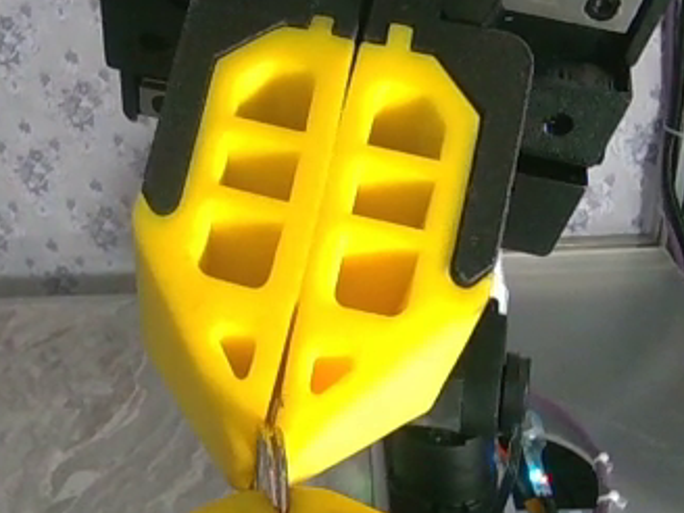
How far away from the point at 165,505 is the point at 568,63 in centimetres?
45.8

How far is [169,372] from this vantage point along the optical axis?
4.74 inches

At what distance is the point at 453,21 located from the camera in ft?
0.427

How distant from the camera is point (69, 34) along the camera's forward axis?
2.315 feet

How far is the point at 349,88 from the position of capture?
4.78 inches

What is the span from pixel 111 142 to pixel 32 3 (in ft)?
0.473

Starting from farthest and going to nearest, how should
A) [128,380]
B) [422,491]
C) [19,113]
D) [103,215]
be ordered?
1. [103,215]
2. [19,113]
3. [128,380]
4. [422,491]

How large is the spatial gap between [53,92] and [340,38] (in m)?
0.673

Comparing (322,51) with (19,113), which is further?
(19,113)

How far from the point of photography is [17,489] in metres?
0.549

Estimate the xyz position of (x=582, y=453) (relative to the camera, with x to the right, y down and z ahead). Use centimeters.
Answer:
(16.0, 13.2, 56.7)

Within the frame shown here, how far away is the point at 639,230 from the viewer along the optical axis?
2.650 feet

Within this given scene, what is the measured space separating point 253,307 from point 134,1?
72 mm

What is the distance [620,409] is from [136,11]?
0.539 m

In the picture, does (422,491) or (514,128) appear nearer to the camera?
(514,128)

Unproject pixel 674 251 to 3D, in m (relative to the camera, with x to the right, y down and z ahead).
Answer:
(0.301, -0.005, 0.772)

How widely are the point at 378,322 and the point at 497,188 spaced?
0.026 metres

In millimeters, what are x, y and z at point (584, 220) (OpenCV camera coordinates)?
(231, -36, 807)

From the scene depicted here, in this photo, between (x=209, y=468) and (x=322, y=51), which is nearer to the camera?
(x=322, y=51)

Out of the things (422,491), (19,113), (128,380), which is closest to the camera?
(422,491)

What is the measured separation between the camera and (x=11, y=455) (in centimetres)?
57.6

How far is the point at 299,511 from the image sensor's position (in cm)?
8.4

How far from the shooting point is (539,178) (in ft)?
0.543
